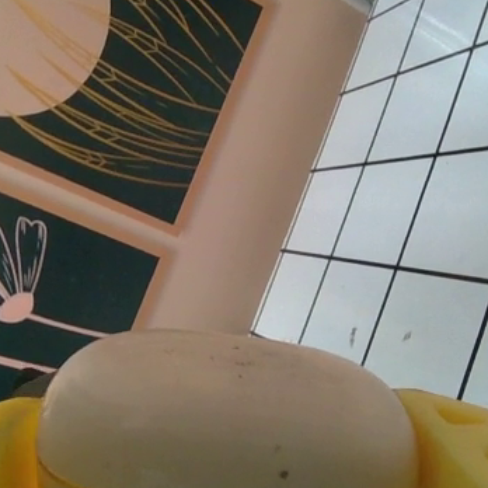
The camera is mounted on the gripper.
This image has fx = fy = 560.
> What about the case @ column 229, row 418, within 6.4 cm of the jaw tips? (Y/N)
Y
